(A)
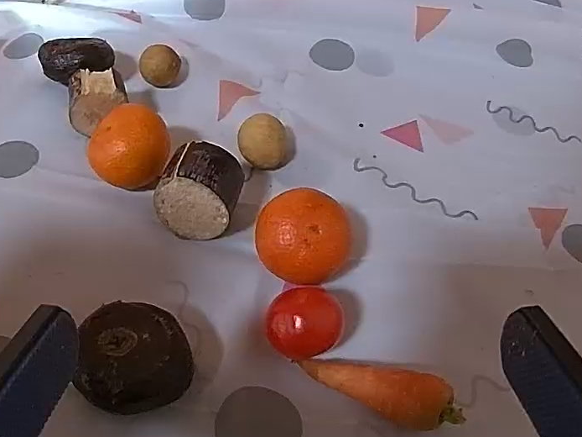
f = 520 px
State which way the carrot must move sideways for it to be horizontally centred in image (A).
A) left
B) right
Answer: A
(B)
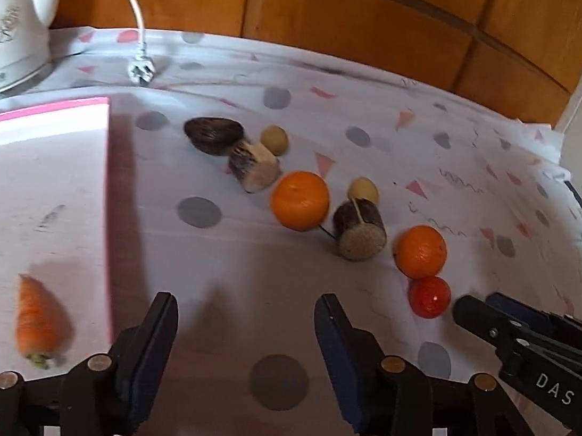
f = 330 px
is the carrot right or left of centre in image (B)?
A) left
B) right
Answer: A
